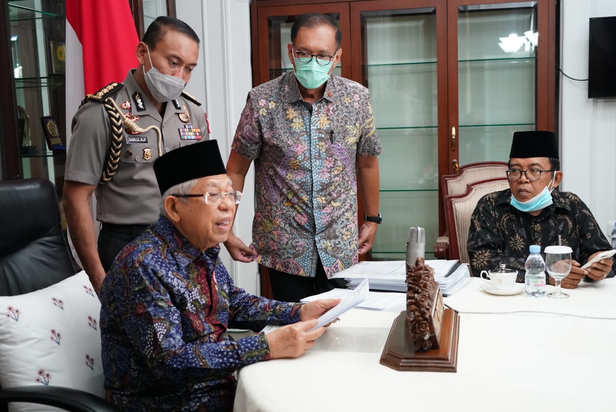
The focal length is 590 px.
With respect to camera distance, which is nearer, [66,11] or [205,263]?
[205,263]

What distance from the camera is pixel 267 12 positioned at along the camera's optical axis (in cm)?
374

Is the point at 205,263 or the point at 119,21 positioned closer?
the point at 205,263

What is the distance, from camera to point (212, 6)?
12.1ft

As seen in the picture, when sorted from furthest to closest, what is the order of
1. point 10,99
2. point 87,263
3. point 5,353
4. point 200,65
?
point 200,65, point 10,99, point 87,263, point 5,353

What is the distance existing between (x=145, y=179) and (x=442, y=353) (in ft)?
4.18

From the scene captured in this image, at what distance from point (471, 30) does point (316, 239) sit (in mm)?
2096

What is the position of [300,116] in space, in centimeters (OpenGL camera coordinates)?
(-3, 34, -227)

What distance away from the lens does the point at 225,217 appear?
1.45 m

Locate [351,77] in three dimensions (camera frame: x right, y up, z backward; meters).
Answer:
(0.27, 0.80, -3.71)

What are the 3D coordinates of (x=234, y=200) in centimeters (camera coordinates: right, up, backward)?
(-19, 1, -151)

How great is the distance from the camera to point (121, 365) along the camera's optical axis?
138 cm

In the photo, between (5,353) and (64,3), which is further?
(64,3)

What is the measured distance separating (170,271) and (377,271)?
817 mm

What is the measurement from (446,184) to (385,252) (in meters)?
0.74

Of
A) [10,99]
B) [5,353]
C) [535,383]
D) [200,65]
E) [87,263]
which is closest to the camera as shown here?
[535,383]

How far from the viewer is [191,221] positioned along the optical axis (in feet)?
4.69

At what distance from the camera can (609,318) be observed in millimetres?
1529

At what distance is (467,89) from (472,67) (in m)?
0.14

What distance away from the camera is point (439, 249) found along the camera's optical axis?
2988mm

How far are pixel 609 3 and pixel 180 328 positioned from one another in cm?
318

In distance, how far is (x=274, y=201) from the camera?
228cm

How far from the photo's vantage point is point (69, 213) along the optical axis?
6.62 feet
